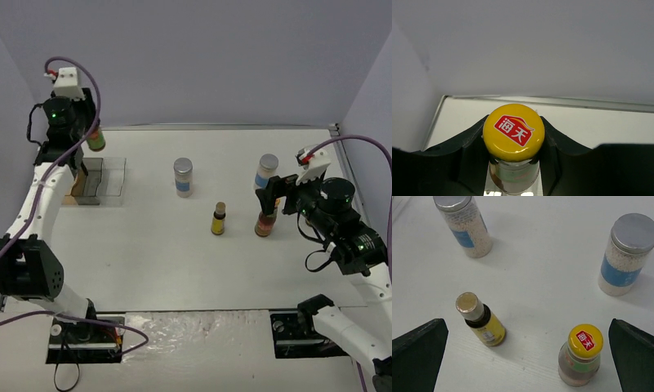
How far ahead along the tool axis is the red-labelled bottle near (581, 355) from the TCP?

Approx. 3.4 centimeters.

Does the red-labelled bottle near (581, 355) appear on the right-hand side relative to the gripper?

yes

